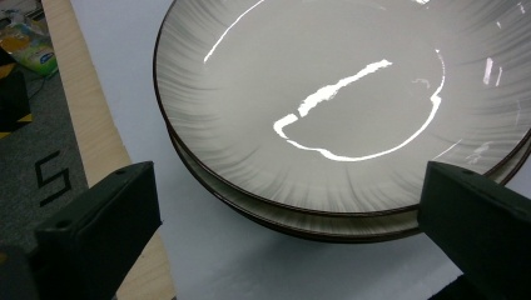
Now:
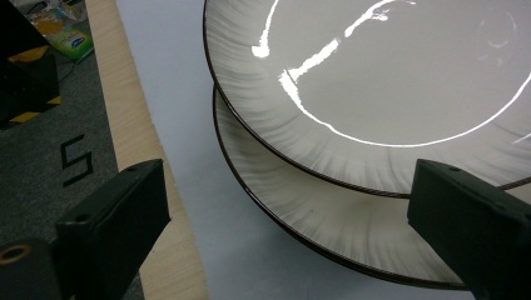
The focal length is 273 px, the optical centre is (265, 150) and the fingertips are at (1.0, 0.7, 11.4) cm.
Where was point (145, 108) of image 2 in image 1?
[109, 114]
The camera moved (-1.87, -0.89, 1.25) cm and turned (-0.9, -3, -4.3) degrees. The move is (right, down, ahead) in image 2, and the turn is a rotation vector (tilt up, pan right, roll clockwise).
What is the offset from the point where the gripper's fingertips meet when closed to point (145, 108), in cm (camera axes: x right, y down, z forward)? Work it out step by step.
Same point in image 1: (109, 114)
Lens distortion: small
Without the rotation = (109, 114) rotated by (0.9, 3, 4.3) degrees = (130, 100)
Disparity in x = 130 - 145 = -15 px
Pixels from centre = 130 - 265 = -135 px
Depth = (focal length * move right - pixels from centre * move ahead) / disparity = (273 * (-1.87) - (-135) * 1.25) / (-15) = (-510.51 - (-168.75)) / (-15) = -341.76 / (-15) = 22.8 cm
Right of the camera = (x - centre x) * depth / focal length = (145 - 265) * 22.8 / 273 = -10.0 cm
Down from the camera = (y - centre y) * depth / focal length = (108 - 150) * 22.8 / 273 = -3.5 cm
From the fingertips = (right, down, depth) - fingertips = (-10.0, -3.5, 22.8) - (1.0, 0.7, 11.4) = (-11.0, -4.2, 11.4) cm
Would the fingertips close on that exact spot? no
